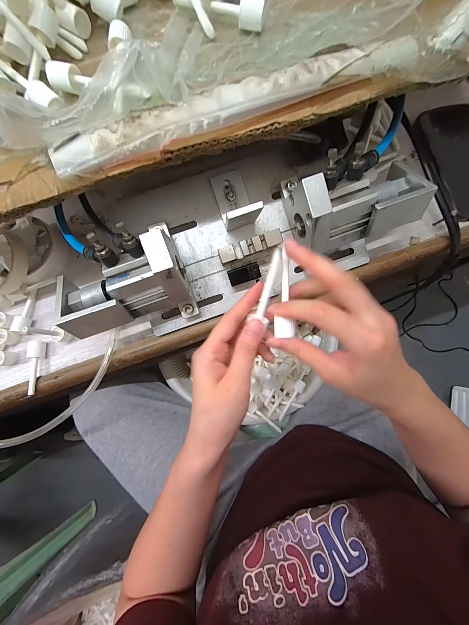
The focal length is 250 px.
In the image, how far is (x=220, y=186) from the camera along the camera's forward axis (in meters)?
0.277

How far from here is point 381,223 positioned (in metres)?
0.248

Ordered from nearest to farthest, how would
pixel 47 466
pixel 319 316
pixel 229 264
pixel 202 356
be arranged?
pixel 319 316 < pixel 202 356 < pixel 229 264 < pixel 47 466

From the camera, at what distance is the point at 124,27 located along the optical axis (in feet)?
0.668

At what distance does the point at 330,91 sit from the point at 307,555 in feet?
1.293

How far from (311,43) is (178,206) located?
0.622 ft

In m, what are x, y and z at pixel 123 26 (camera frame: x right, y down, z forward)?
(-0.092, -0.237, 0.203)

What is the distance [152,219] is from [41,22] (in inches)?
6.48

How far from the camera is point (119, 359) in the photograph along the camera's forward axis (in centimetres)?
30.6

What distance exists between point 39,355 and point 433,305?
1.305m

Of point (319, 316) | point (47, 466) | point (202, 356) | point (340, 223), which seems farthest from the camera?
point (47, 466)

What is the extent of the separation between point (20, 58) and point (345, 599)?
0.504 m

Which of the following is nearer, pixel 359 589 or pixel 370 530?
pixel 359 589

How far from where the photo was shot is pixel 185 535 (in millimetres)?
226

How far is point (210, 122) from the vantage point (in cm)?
18.8

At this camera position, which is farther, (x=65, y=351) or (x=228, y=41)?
(x=65, y=351)

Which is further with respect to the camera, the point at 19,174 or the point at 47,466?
the point at 47,466

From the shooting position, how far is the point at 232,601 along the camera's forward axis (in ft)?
0.618

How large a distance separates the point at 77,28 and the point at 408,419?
435mm

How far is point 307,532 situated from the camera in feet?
0.759

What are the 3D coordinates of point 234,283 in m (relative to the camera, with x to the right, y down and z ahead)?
(0.000, -0.034, 0.281)

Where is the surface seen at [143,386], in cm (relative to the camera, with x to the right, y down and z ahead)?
(-15.3, 12.6, 41.6)

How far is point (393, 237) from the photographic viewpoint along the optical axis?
1.072 feet
